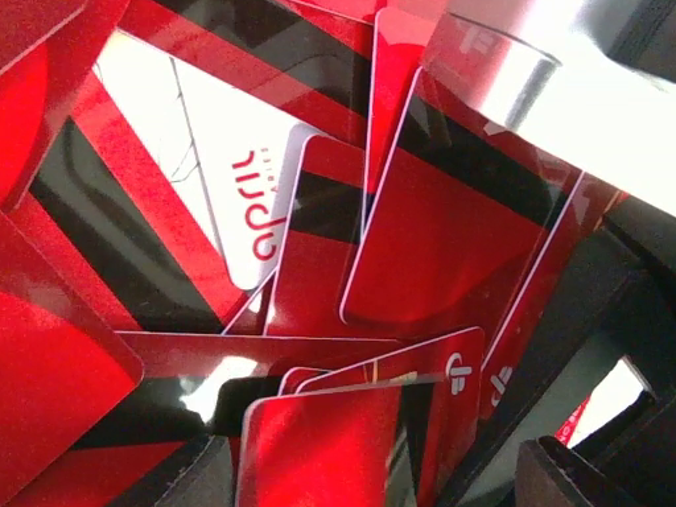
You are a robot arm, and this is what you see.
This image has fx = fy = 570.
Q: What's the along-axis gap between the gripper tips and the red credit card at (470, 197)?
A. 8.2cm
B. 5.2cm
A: B.
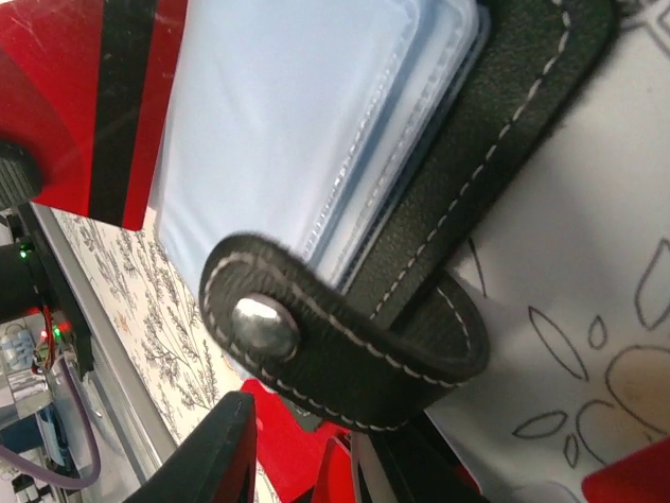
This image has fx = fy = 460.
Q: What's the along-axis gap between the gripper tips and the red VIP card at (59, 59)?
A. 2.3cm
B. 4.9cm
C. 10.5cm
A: B.
